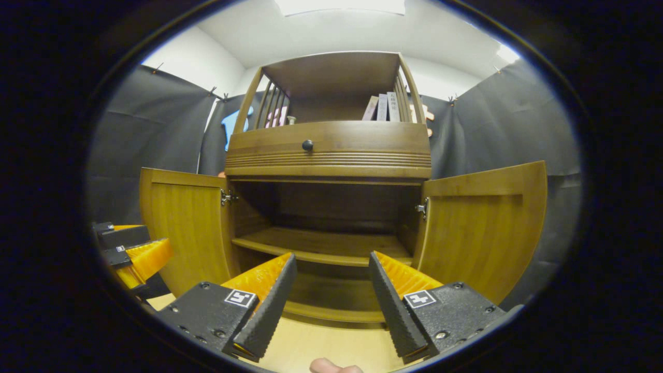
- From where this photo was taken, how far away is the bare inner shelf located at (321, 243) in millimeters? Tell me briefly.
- The depth is 501 mm.
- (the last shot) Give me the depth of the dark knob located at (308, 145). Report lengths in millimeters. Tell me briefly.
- Roughly 358 mm from the viewpoint.
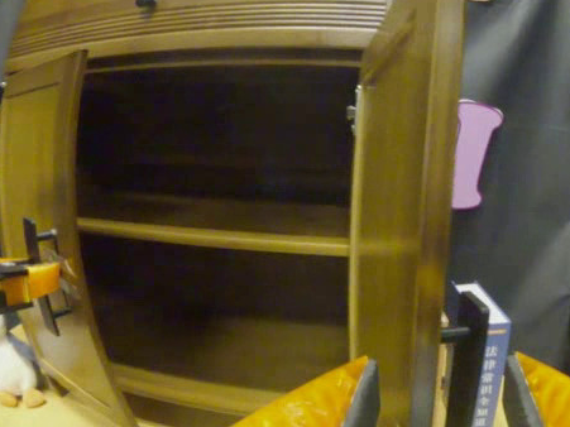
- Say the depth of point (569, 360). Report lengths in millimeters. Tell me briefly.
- The depth is 943 mm.
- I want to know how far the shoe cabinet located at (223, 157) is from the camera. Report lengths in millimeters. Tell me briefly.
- 762 mm or so.
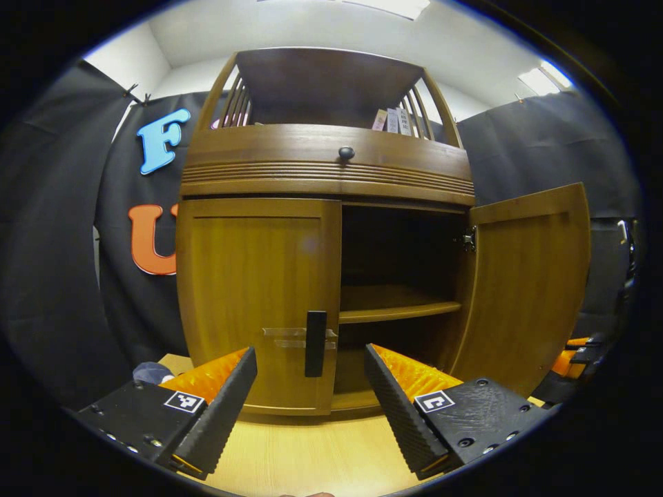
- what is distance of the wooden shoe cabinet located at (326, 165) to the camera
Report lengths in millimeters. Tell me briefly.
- Approximately 328 mm.
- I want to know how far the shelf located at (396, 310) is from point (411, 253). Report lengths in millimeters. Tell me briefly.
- I'd say 293 mm.
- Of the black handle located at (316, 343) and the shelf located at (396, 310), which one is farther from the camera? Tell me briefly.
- The more distant is the shelf.
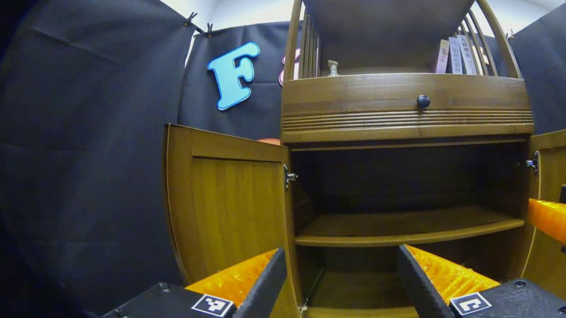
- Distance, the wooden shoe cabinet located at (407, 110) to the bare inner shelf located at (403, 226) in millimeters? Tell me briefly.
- About 301 mm, straight-line.
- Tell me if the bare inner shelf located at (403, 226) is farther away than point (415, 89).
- Yes
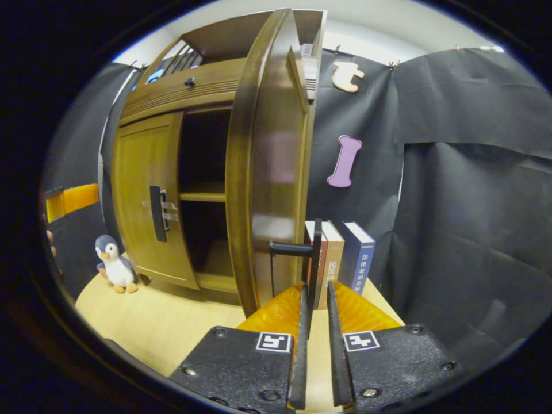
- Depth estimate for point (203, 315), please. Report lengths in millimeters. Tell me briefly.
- About 459 mm from the camera.
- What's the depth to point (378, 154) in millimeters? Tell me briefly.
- It's about 936 mm away.
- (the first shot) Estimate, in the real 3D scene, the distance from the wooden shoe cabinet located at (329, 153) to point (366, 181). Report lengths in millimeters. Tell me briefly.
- I'd say 109 mm.
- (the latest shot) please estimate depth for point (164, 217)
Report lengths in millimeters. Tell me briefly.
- It's roughly 389 mm from the lens.
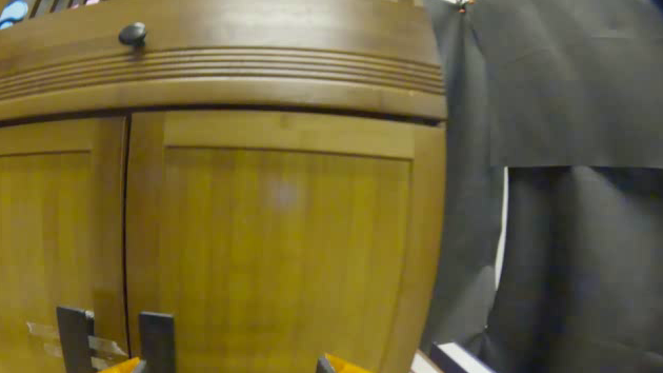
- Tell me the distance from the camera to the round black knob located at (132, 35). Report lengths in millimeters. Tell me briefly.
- Maybe 230 mm.
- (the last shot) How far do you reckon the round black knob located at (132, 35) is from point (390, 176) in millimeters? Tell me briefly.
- Around 260 mm.
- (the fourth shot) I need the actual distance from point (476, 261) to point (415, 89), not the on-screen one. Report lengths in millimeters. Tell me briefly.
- It's about 649 mm.
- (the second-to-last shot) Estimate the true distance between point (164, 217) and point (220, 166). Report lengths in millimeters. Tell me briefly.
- Around 346 mm, point to point.
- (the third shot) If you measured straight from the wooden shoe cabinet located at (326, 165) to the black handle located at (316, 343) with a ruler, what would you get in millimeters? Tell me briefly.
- About 315 mm.
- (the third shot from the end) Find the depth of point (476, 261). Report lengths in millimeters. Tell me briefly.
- The depth is 462 mm.
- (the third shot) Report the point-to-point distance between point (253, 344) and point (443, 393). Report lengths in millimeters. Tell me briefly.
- Straight line: 331 mm.
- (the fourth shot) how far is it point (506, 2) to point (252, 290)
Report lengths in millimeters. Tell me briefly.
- Roughly 2145 mm in a straight line.
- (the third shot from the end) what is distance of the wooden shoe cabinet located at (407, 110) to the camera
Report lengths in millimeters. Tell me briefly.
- Around 363 mm.
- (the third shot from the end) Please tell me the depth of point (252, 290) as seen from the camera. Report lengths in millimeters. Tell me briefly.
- Depth: 99 mm.
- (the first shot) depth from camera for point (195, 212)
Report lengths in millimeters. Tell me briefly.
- 306 mm, roughly.
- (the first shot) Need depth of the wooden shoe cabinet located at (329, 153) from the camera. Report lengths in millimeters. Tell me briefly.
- 366 mm.
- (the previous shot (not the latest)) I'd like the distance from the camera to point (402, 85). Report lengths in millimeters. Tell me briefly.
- I'd say 722 mm.
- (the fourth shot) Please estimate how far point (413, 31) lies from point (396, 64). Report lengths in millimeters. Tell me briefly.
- approx 177 mm
